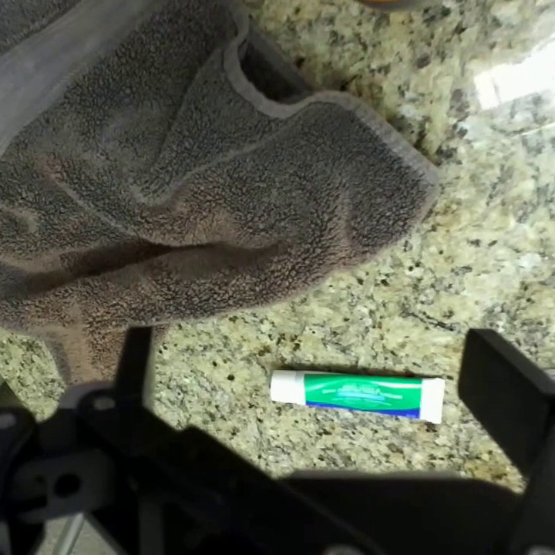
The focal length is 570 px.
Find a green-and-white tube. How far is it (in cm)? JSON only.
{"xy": [360, 393], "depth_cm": 40.5}
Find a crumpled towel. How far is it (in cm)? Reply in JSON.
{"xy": [145, 139], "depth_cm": 34.2}
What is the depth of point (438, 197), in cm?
32.7
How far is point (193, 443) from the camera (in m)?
0.10
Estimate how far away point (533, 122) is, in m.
0.29
